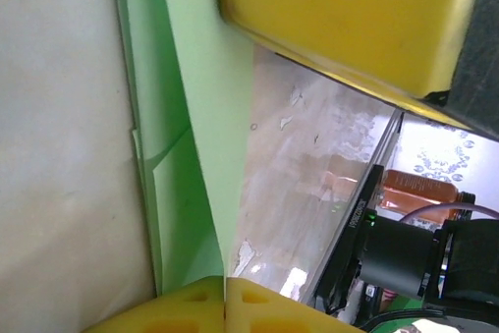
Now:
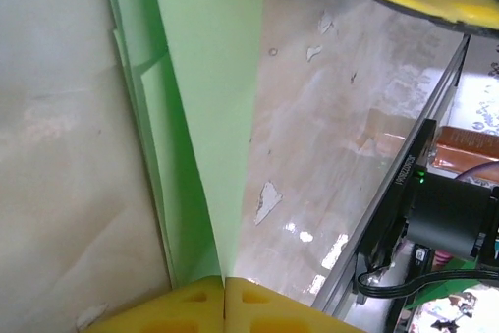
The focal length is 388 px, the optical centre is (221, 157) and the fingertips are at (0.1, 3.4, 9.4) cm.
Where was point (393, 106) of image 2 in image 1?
[347, 156]
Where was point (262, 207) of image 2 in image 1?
[239, 265]
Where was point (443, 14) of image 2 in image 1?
[398, 104]
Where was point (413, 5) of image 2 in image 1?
[375, 95]
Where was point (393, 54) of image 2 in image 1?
[348, 112]
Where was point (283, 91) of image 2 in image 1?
[260, 159]
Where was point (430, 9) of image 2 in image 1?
[388, 99]
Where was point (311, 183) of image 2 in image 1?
[280, 236]
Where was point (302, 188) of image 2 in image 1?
[272, 241]
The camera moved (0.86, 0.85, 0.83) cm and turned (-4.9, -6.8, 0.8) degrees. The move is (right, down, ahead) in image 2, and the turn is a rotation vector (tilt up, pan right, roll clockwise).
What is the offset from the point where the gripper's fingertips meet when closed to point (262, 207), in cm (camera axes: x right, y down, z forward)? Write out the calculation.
In image 1: (239, 265)
Lens distortion: small
Corrected for the turn = (239, 265) rotated by (4.9, 6.8, -0.8) degrees = (286, 231)
Parallax in x = 286 - 262 = 24 px
Pixels from centre = 286 - 221 = 65 px
Depth = (focal length * move right - pixels from centre * move ahead) / parallax = (388 * 0.86 - 65 * 0.83) / 24 = (333.68 - 53.95) / 24 = 279.73 / 24 = 11.7 cm
Right of the camera = (x - centre x) * depth / focal length = (262 - 221) * 11.7 / 388 = 1.2 cm
Down from the camera = (y - centre y) * depth / focal length = (207 - 157) * 11.7 / 388 = 1.5 cm
From the fingertips = (right, down, depth) - fingertips = (1.2, 1.5, 11.7) - (0.1, 3.4, 9.4) = (1.1, -1.9, 2.3) cm
Between the fingers? no
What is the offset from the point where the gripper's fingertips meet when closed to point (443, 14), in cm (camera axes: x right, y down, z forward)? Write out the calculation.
In image 1: (398, 104)
Lens distortion: small
Corrected for the turn = (398, 104) rotated by (4.9, 6.8, -0.8) degrees = (460, 62)
Parallax in y = 62 - 14 = 48 px
Pixels from centre = 62 - 157 = -95 px
Depth = (focal length * move down - pixels from centre * move ahead) / parallax = (388 * 0.85 - (-95) * 0.83) / 48 = (329.8 - (-78.85)) / 48 = 408.65 / 48 = 8.5 cm
Right of the camera = (x - centre x) * depth / focal length = (443 - 221) * 8.5 / 388 = 4.9 cm
Down from the camera = (y - centre y) * depth / focal length = (14 - 157) * 8.5 / 388 = -3.1 cm
From the fingertips = (right, down, depth) - fingertips = (4.9, -3.1, 8.5) - (0.1, 3.4, 9.4) = (4.8, -6.5, -0.9) cm
Between the fingers? no
